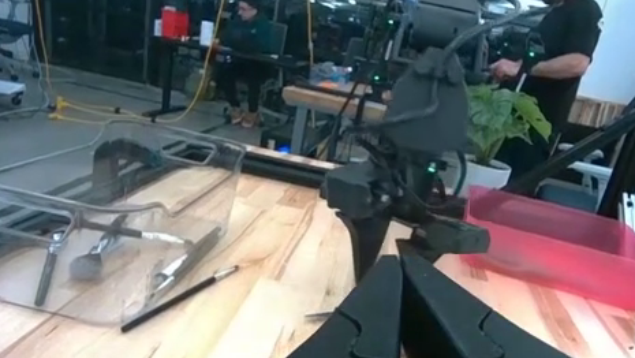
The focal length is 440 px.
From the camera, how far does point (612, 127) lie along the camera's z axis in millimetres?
692

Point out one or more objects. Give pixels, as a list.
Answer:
- person [566,30]

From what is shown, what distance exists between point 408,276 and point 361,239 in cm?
37.0

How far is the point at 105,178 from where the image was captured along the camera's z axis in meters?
0.652

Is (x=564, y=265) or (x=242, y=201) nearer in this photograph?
(x=564, y=265)

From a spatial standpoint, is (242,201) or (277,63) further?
(277,63)

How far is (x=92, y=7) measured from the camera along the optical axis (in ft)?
15.255

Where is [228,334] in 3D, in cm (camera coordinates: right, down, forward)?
(-7.7, 13.7, 39.4)

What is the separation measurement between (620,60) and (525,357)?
4.555 meters

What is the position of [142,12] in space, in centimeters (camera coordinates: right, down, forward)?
(-169.1, -161.7, 457.9)

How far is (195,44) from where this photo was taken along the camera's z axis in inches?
170.47

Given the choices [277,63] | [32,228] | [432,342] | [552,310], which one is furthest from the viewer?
[277,63]

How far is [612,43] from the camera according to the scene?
3.616 metres

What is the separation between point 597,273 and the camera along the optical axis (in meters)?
0.537

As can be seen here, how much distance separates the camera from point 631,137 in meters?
0.689

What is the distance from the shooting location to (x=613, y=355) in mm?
439

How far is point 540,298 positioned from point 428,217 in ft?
0.876

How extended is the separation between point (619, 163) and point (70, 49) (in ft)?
17.067
